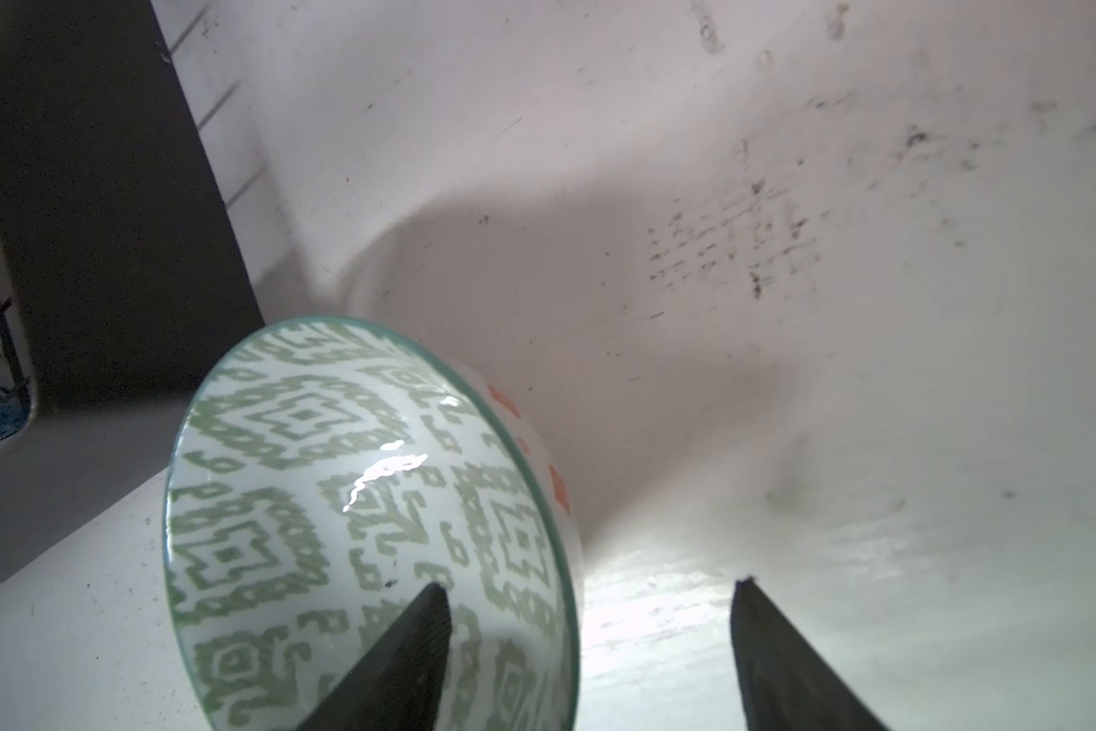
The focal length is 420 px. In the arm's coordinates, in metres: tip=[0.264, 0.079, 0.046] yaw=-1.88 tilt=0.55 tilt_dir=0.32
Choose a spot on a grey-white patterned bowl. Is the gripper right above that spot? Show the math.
Grey-white patterned bowl: at (359, 502)
Where the gripper would land: (627, 534)
Gap right in the image ~ -0.088 m
Gap up in the image ~ 0.006 m
Image right, in the arm's axes = (cos(yaw), sin(yaw)) = (cos(-1.88), sin(-1.88)) = (-0.304, -0.953)
Image up, in the arm's axes = (-sin(yaw), cos(yaw)) = (0.953, -0.304)
Move = gap right * image right + gap up * image up = -0.088 * (-0.304, -0.953) + 0.006 * (0.953, -0.304) = (0.032, 0.082) m
New position = tip + move = (0.264, 0.079) + (0.032, 0.082) = (0.296, 0.161) m
Length of the move = sqrt(0.032**2 + 0.082**2) = 0.088 m
Lined up (within 0.02 m)? 0.088 >= 0.02, so no
